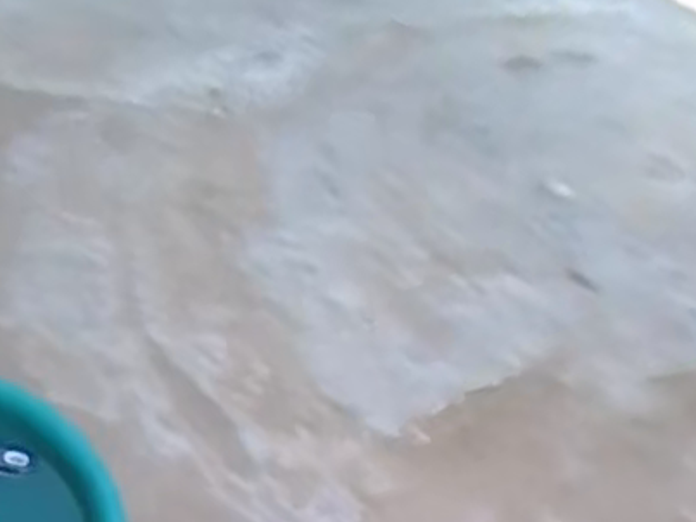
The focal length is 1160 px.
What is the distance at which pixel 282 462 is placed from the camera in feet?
3.321

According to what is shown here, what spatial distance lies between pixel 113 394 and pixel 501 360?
1.291 feet

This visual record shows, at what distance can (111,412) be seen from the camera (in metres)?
1.025

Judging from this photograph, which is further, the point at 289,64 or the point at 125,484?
the point at 289,64

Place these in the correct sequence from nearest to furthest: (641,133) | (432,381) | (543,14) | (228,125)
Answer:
(432,381)
(228,125)
(641,133)
(543,14)

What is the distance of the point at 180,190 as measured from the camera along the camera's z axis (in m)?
1.341

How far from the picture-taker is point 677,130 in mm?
1715

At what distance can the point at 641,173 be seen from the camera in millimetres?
1593

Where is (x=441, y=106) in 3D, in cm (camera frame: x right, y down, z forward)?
(13.0, -21.8, 165.7)

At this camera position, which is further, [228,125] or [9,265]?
[228,125]

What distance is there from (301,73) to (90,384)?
679mm

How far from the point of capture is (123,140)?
145.2 cm

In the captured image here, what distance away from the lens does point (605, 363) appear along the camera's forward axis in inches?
46.73

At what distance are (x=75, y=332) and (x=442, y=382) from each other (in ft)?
1.181

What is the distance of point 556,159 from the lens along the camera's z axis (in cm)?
159.5

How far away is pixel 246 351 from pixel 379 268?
22.3cm

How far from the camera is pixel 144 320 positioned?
1097 millimetres

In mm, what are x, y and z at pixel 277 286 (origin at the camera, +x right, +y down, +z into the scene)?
(-75, 26, 1218)

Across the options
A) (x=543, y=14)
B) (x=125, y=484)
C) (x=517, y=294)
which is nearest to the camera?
(x=125, y=484)

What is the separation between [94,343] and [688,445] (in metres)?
0.572

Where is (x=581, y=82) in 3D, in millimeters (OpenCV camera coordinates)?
(352, -271, 1812)

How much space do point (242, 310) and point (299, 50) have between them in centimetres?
56.7
